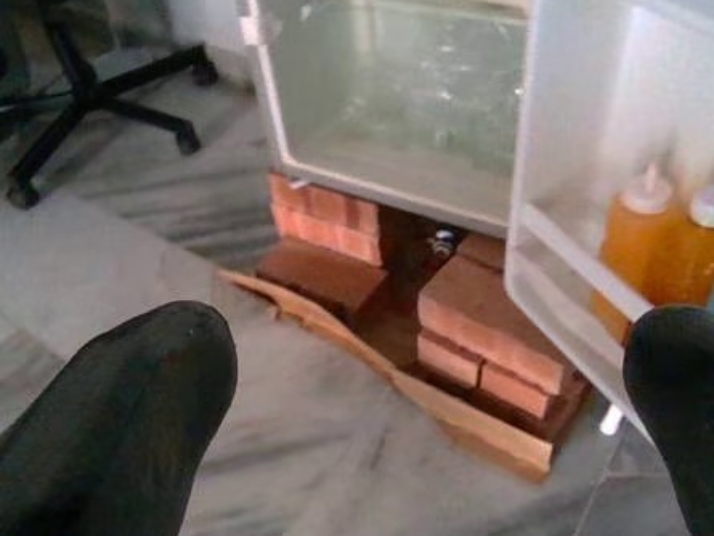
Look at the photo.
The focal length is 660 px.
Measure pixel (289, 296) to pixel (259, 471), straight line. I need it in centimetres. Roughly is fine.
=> 25 centimetres.
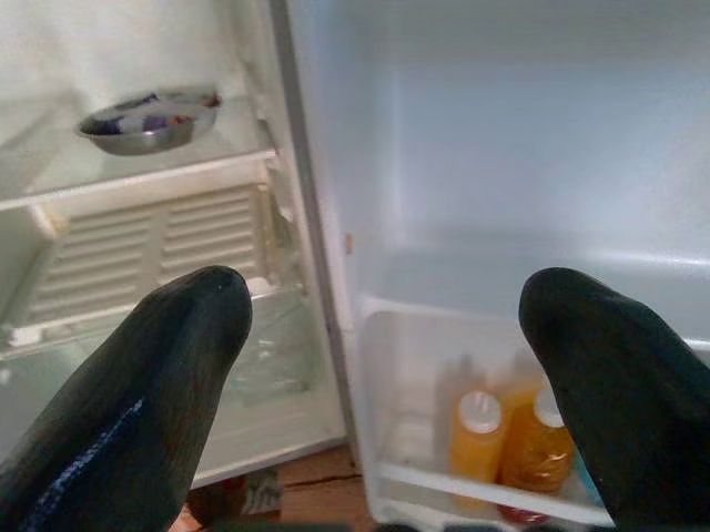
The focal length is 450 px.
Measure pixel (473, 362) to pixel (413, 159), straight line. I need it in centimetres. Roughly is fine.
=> 22 centimetres.
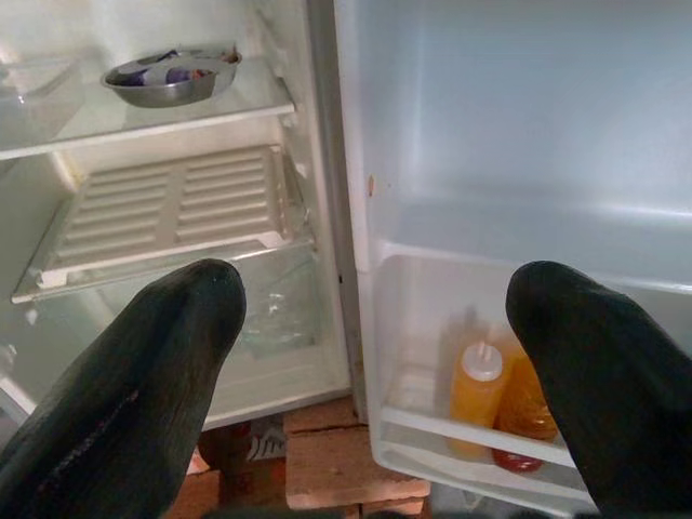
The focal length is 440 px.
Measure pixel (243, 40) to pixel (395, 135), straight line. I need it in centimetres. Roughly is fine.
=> 43 centimetres.
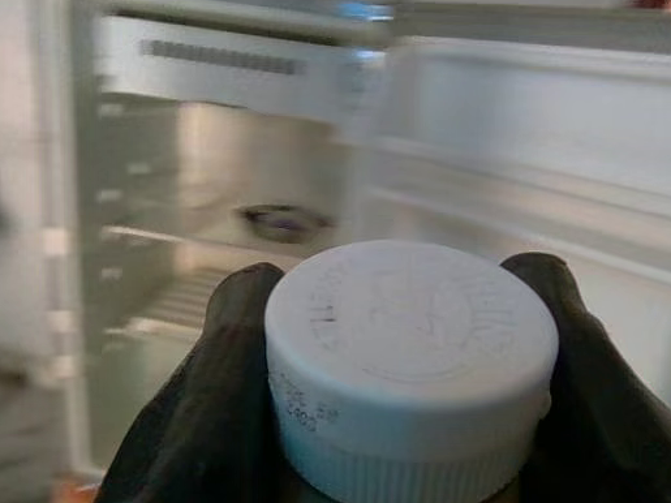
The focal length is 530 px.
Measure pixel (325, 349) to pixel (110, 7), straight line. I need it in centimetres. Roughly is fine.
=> 74 centimetres.
